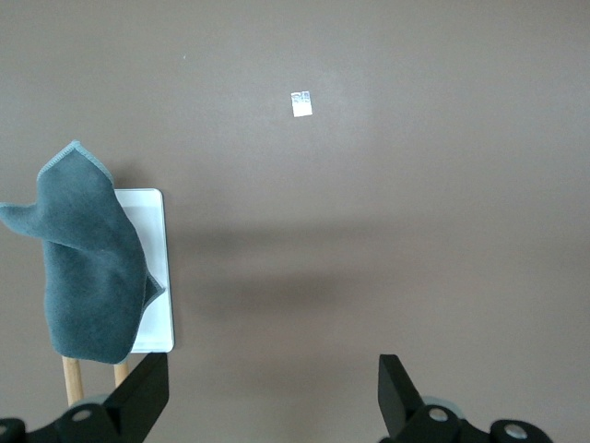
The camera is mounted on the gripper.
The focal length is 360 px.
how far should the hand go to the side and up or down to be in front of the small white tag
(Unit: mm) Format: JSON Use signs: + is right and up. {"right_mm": 15, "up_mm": 194}
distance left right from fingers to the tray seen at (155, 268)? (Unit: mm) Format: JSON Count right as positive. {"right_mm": -191}
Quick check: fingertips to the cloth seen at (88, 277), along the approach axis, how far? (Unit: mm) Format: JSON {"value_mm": 183}
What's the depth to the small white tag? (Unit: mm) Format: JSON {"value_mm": 470}
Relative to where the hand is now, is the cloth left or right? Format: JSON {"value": "left"}
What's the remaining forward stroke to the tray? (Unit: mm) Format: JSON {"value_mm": 336}
